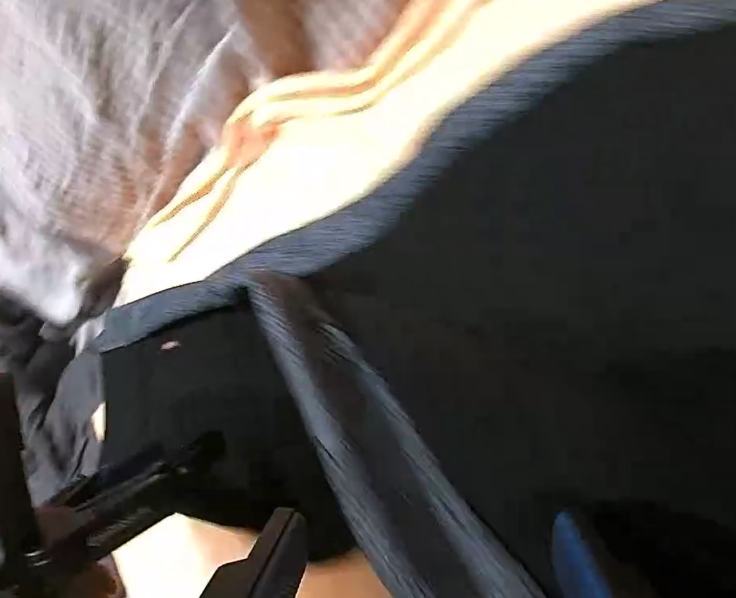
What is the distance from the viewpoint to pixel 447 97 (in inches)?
9.10

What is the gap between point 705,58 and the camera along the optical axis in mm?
132

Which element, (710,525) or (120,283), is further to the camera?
(120,283)

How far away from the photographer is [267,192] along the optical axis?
1.149ft

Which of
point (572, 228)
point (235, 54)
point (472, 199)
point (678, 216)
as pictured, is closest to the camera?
point (678, 216)

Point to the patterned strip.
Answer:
[409,504]

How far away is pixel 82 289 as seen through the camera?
594 millimetres

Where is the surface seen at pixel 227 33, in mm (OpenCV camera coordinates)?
(-98, -181, 291)

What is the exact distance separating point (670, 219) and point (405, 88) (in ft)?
0.57

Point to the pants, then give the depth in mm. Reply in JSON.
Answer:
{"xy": [720, 248], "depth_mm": 120}

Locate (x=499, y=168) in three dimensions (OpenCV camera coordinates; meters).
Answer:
(0.050, -0.053, 0.189)

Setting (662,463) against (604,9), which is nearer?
(662,463)

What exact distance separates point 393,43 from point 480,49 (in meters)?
0.07

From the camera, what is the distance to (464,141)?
20.8 cm

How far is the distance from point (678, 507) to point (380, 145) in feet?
0.75

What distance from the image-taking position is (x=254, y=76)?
12.74 inches

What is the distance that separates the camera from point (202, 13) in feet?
0.91

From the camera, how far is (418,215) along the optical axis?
217 millimetres

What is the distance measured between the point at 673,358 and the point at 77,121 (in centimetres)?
44.7
